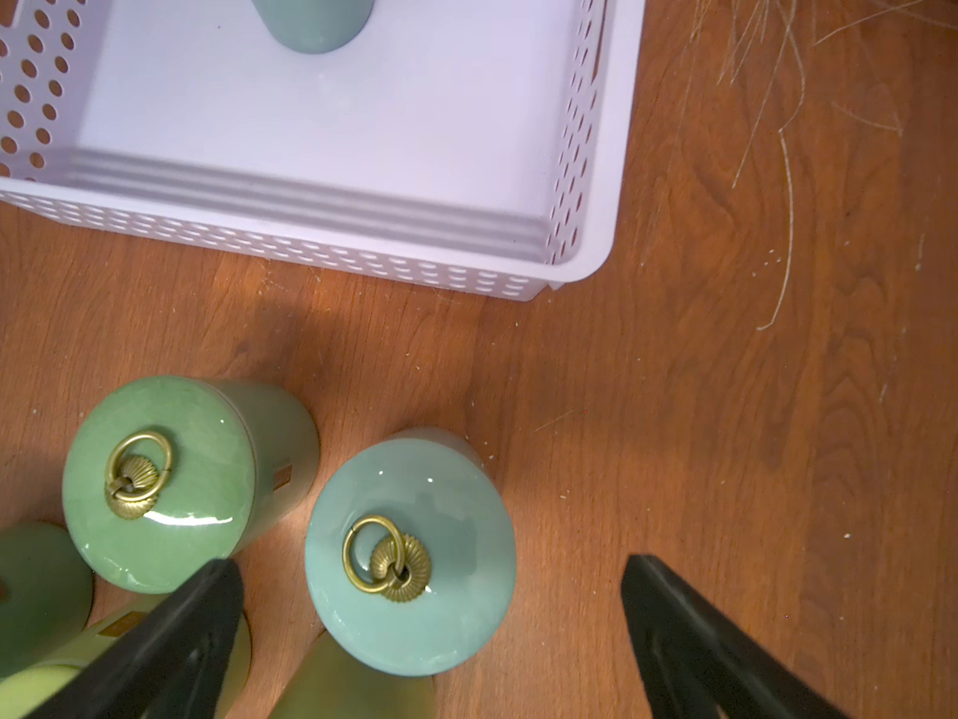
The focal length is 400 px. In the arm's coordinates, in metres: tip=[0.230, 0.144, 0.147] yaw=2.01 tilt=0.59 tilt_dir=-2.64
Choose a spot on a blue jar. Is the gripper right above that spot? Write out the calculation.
Blue jar: pixel (411, 554)
Where the gripper would land: (445, 525)
Offset right in the picture ≈ -0.012 m
Offset up in the picture ≈ -0.007 m
Picture right, in the arm's axes = (cos(yaw), sin(yaw)) = (cos(2.01), sin(2.01)) = (-0.425, 0.905)
Picture up, in the arm's axes = (-sin(yaw), cos(yaw)) = (-0.905, -0.425)
Move = offset right · picture right + offset up · picture up = -0.012 · (-0.425, 0.905) + (-0.007) · (-0.905, -0.425) = (0.011, -0.008) m
Goal = tip + move = (0.230, 0.144) + (0.011, -0.008) = (0.241, 0.136) m
Distance to move = √(0.011² + (-0.008)²) = 0.014 m
Lined up (within 0.02 m)? 0.014 < 0.02, so yes
